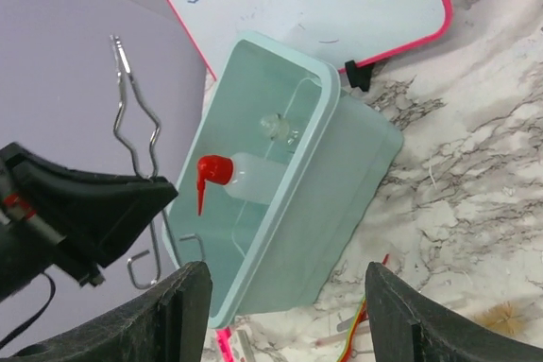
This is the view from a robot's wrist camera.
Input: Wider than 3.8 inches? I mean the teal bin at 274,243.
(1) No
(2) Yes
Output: (2) Yes
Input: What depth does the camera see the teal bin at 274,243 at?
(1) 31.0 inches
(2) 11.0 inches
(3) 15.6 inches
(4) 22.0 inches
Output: (3) 15.6 inches
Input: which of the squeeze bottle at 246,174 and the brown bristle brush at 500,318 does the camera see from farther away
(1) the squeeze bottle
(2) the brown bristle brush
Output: (1) the squeeze bottle
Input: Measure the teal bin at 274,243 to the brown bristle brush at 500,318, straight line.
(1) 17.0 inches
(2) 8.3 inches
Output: (2) 8.3 inches
